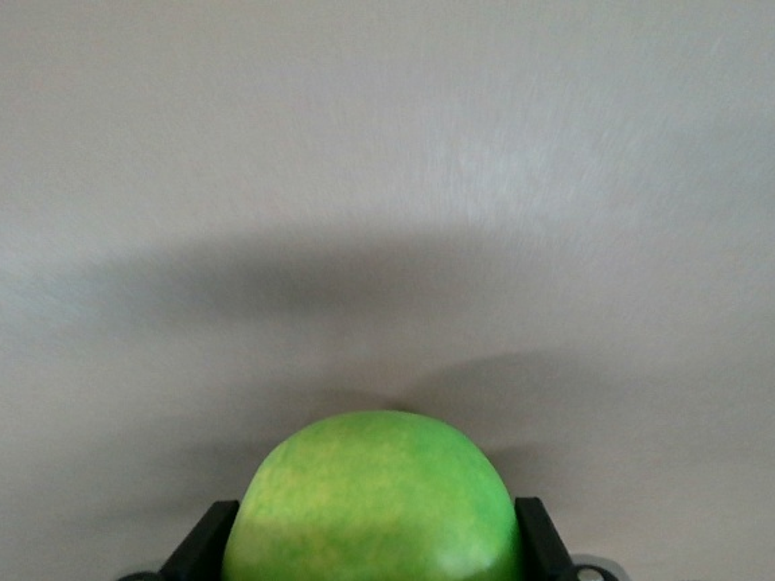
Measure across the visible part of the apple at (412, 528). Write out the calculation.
Actual size: about 6.9 cm
Edges: (233, 528), (517, 528)
Size in pixels = 517 - 233 = 284 px
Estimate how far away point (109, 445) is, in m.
0.193
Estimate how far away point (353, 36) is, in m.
0.164
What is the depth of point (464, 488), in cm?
12.4
